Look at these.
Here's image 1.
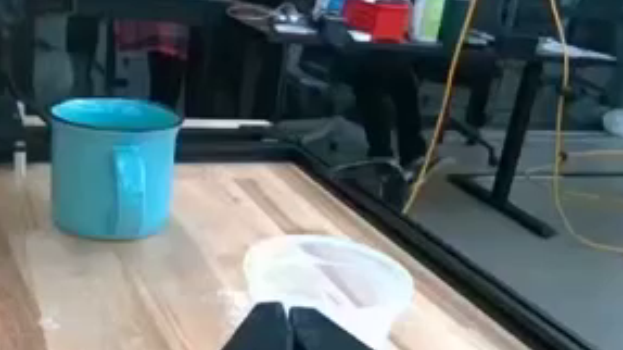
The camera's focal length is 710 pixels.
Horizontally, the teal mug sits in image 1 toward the left.
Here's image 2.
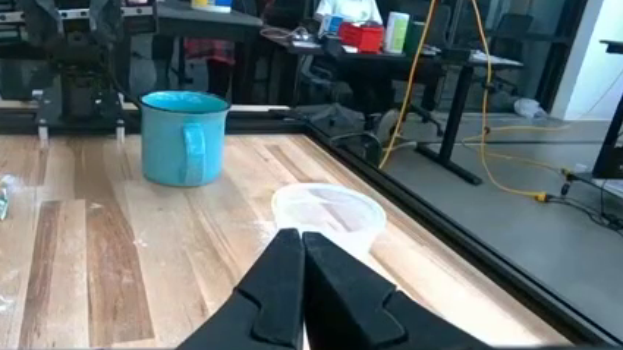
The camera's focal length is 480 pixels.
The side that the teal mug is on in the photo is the left.
